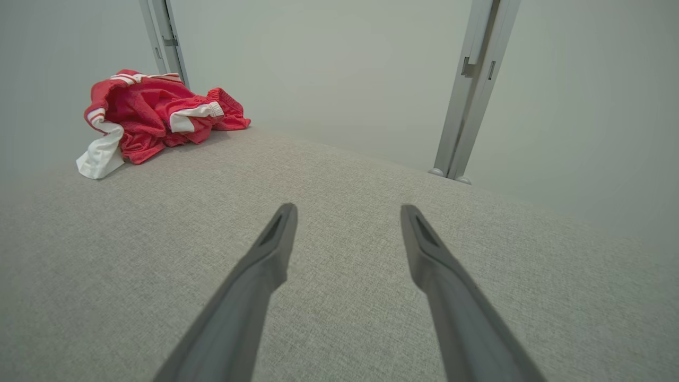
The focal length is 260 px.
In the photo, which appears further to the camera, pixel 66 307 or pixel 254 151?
pixel 254 151

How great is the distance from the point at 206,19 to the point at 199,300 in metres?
0.942

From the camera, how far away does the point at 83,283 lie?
213 mm

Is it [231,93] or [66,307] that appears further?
[231,93]

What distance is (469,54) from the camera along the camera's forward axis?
534 mm

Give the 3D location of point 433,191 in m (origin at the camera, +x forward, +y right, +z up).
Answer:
(0.341, 0.123, -0.003)

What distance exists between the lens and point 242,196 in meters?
0.309

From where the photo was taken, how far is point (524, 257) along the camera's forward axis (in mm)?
240

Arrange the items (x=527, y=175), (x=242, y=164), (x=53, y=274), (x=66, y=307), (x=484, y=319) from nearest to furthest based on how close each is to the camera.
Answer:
1. (x=484, y=319)
2. (x=66, y=307)
3. (x=53, y=274)
4. (x=242, y=164)
5. (x=527, y=175)

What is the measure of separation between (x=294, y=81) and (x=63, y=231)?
25.18 inches

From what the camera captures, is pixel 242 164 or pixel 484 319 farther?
pixel 242 164

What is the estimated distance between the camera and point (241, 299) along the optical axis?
66 mm

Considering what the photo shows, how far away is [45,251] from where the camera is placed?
24.4cm

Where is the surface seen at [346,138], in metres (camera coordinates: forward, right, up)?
(0.768, 0.022, 0.147)

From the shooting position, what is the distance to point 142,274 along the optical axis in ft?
0.721

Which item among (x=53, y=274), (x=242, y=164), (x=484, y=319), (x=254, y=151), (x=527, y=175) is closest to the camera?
(x=484, y=319)

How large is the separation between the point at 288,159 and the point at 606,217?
2.169 ft

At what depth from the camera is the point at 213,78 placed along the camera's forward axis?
0.928 meters

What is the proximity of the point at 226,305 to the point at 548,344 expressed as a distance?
217 mm

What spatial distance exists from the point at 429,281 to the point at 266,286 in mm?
49

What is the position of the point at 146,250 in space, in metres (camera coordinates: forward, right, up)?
(0.241, -0.180, -0.058)

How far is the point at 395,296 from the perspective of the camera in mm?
202

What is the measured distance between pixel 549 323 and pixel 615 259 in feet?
0.454
